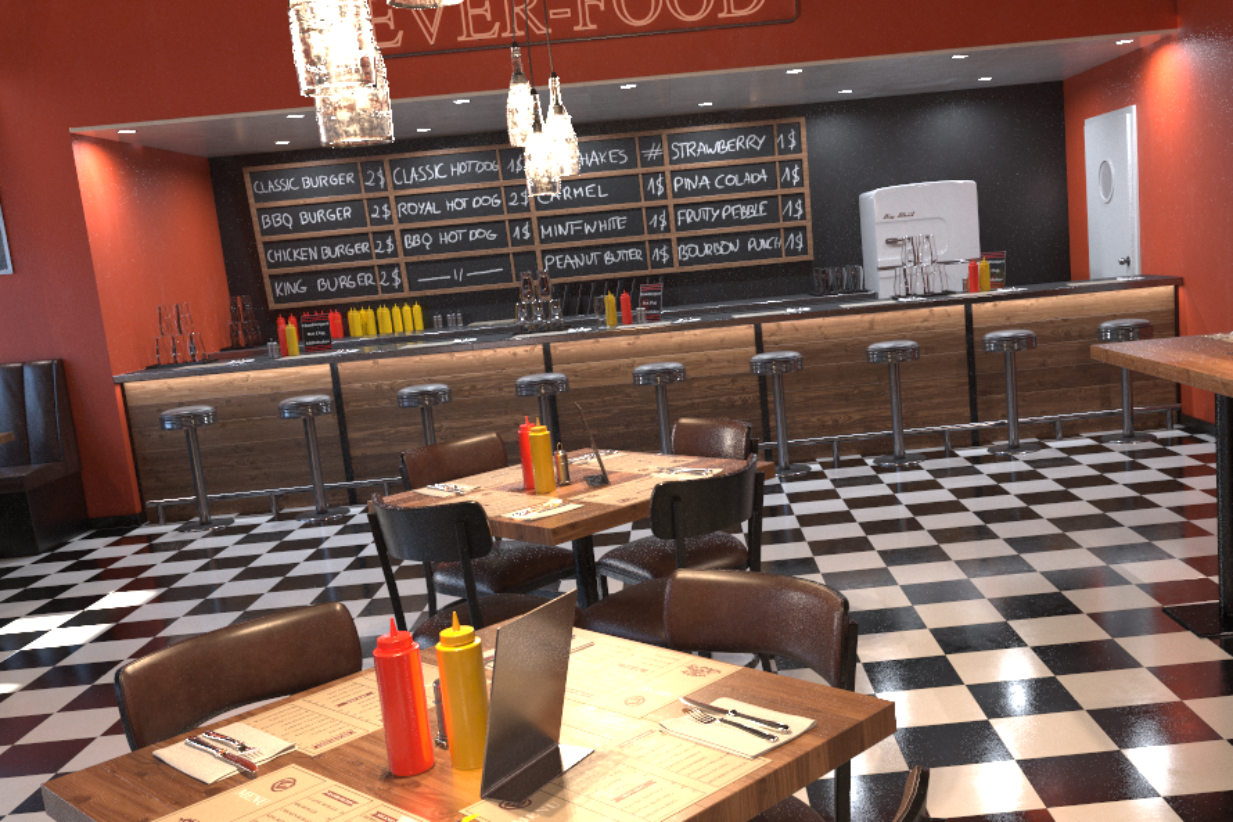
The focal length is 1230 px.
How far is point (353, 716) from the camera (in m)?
2.161
